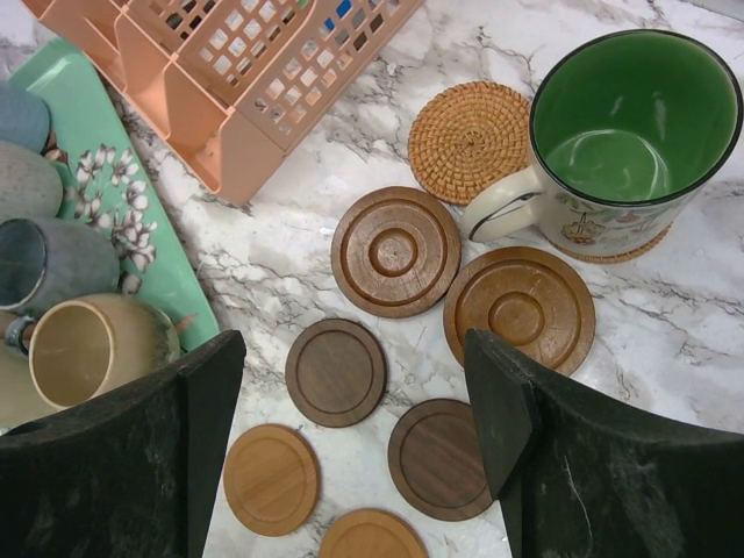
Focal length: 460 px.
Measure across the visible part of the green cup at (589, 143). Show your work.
Real span ≈ 9.5 cm
Opposite edges: (531, 108), (687, 203)
Apparent span = √((687 - 531)² + (203 - 108)²) = 183 px
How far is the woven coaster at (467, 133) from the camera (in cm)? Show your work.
Real span ≈ 10.8 cm
Opposite edges: (414, 173), (528, 101)
Apparent span = √((528 - 414)² + (173 - 101)²) = 135 px
Distance = focal length × real span / apparent span = 460 × 10.8 / 135 = 36.8 cm
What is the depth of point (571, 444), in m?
0.07
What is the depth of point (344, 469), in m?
0.37
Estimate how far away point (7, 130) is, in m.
0.48
